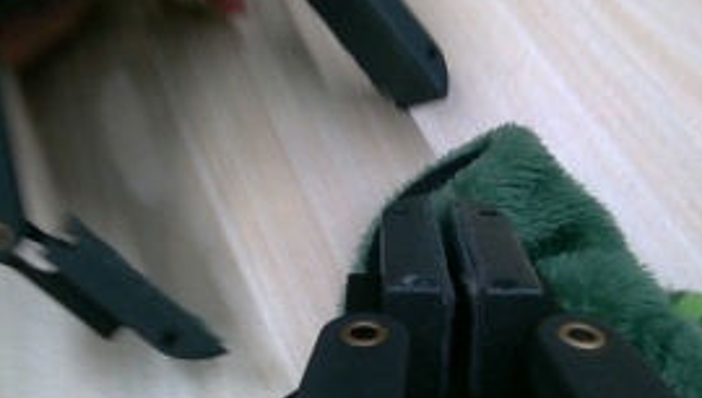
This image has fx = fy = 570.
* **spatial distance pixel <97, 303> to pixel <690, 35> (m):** 0.173
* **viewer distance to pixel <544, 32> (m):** 0.169
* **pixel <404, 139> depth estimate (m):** 0.158
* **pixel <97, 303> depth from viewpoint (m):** 0.113
